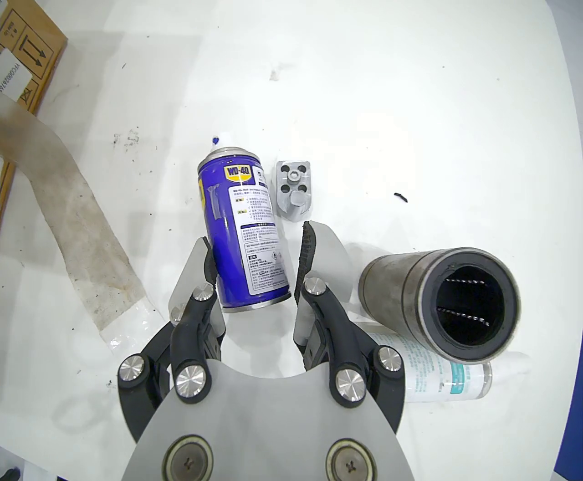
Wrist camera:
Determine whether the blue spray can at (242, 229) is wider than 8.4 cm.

No

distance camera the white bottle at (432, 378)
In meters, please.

About 0.116 m

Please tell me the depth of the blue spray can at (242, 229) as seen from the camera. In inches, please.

About 4.3 in

